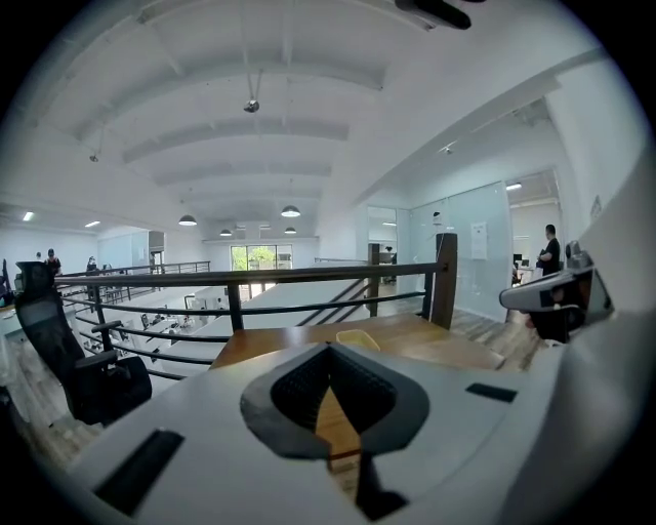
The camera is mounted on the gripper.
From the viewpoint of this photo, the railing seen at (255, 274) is 0.80 m away.
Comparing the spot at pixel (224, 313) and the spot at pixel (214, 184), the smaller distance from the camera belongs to the spot at pixel (224, 313).
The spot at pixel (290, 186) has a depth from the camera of 4.93 m.
